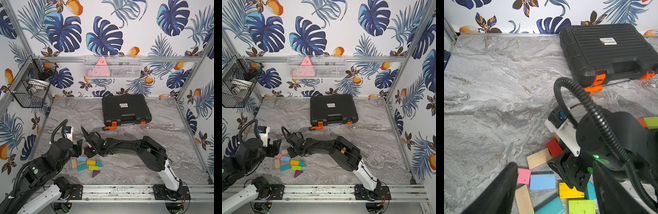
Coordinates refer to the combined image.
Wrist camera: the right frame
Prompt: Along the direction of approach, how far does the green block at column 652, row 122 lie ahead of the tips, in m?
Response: 0.261

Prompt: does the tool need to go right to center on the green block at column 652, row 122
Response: yes

